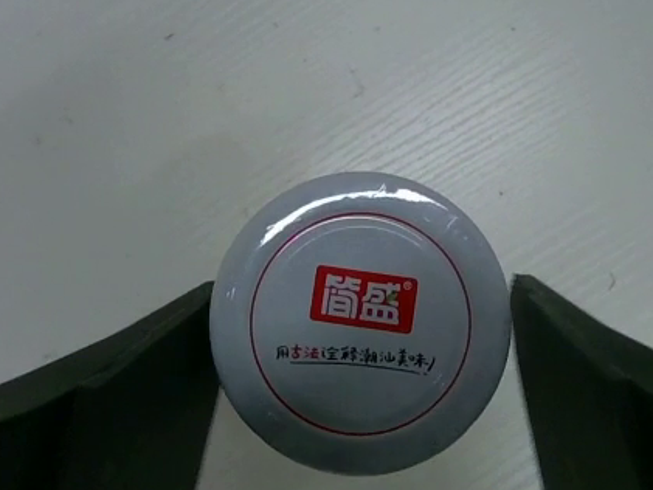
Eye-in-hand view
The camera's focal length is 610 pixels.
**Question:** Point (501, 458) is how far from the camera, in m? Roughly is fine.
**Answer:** 0.21

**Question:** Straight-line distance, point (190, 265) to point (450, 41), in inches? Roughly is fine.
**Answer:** 5

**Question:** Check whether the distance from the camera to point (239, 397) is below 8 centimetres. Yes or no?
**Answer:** no

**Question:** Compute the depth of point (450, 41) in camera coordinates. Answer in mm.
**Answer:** 220

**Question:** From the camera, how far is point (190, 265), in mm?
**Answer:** 223

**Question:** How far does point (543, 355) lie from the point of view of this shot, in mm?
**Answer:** 115

